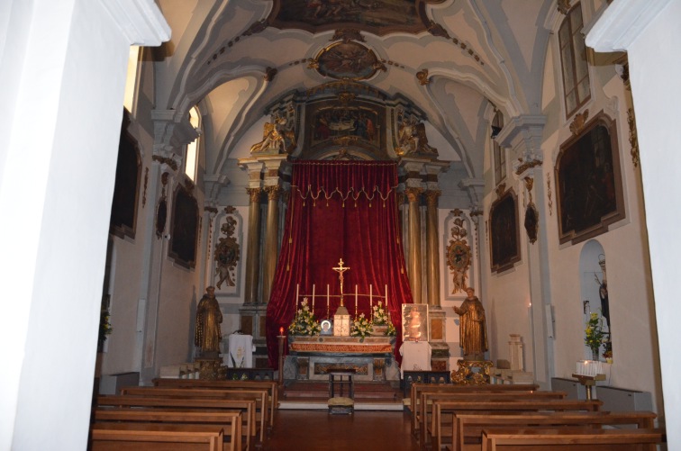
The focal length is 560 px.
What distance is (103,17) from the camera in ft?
9.21

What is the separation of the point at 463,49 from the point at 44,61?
443 inches

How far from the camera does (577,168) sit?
369 inches

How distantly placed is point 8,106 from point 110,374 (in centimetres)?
782

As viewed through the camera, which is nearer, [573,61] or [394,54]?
[573,61]

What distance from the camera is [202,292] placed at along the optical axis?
602 inches

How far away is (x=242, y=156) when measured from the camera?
16.5m

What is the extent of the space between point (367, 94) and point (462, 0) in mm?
5631

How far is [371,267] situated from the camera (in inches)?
612

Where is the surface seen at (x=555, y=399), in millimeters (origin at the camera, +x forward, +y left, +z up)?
(6594, -2530, -2047)

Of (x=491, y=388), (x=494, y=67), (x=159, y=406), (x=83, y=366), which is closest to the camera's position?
(x=83, y=366)

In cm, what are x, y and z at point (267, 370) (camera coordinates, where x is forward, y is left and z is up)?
(1318, 171, -341)

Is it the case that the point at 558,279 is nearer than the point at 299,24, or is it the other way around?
the point at 558,279

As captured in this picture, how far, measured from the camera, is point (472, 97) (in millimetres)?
15109

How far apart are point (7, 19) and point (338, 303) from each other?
13.3 metres

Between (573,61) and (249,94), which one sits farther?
(249,94)

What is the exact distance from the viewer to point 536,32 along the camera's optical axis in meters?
11.0

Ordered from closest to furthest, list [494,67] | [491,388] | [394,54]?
[491,388] → [494,67] → [394,54]

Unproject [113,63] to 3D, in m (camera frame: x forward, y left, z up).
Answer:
(2.89, 1.18, 0.84)

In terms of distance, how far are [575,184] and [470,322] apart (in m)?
5.56

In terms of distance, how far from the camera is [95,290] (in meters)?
2.69

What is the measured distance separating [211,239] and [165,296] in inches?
152

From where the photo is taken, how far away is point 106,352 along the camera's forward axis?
9180 millimetres
